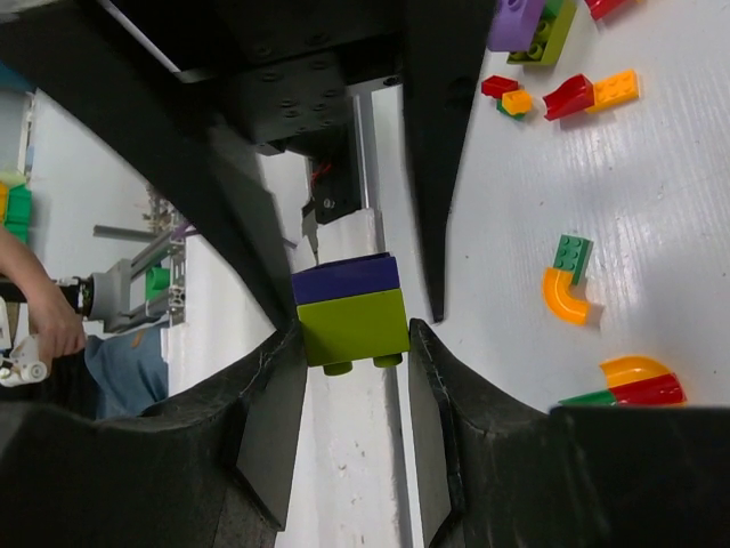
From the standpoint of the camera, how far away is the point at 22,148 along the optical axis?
220.5cm

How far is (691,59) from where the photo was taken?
0.875 ft

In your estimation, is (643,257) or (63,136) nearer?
(643,257)

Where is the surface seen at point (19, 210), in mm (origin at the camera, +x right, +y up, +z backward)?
(-1626, 281, -2035)

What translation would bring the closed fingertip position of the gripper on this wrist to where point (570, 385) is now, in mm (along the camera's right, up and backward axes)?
(138, -58, -152)

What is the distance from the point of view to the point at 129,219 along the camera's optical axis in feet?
7.228

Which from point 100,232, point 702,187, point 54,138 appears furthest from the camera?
point 54,138

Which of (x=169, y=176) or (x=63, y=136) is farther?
(x=63, y=136)

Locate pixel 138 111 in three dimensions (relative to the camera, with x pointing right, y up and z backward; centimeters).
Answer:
(-5.1, 3.5, -9.7)

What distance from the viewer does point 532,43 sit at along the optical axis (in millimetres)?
322

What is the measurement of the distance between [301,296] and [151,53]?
0.071 meters

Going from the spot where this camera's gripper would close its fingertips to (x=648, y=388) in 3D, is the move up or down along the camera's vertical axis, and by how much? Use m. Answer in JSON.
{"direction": "down", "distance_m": 0.047}

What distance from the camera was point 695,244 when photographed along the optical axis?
0.257 meters

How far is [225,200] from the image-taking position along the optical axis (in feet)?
0.389

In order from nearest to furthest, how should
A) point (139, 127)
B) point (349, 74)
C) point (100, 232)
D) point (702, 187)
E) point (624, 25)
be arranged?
1. point (139, 127)
2. point (349, 74)
3. point (702, 187)
4. point (624, 25)
5. point (100, 232)

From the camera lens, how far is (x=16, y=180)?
2.116 m

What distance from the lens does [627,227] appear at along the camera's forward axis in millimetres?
284

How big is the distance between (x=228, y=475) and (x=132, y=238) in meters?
2.322

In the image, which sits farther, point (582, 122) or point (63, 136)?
point (63, 136)

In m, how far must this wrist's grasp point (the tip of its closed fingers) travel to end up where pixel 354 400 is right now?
0.323

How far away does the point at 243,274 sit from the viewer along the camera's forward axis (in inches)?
5.30

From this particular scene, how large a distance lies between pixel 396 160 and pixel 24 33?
1.269ft

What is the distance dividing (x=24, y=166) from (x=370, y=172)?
2443 mm

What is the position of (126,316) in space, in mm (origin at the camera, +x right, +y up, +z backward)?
(-562, -102, -1009)

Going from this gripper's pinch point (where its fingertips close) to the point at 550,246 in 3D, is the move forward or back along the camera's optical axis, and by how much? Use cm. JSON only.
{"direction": "forward", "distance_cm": 17.2}

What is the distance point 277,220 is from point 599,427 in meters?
0.137

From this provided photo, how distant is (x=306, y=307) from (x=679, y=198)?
0.248 meters
